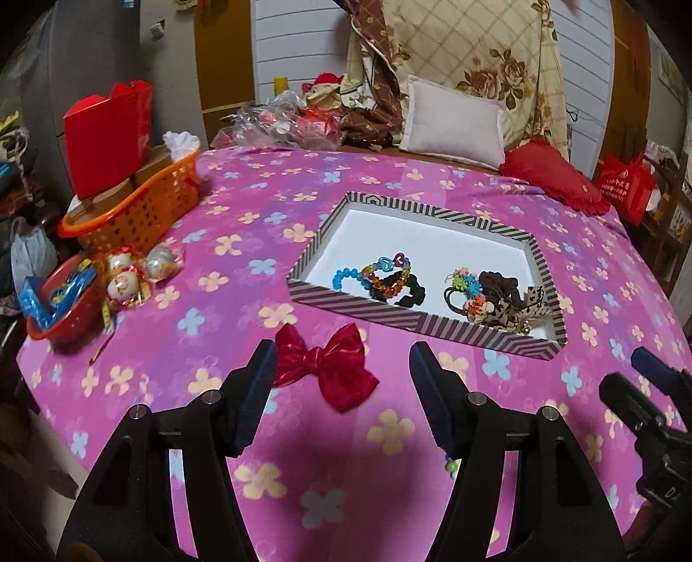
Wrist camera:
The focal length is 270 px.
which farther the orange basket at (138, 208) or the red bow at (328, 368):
the orange basket
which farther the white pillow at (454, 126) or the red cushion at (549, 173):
the white pillow
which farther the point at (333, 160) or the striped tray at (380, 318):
the point at (333, 160)
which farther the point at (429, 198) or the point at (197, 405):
the point at (429, 198)
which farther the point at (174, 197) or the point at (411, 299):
the point at (174, 197)
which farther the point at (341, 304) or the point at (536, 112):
the point at (536, 112)
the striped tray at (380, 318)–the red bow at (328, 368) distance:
81 mm
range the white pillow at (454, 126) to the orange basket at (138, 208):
983 mm
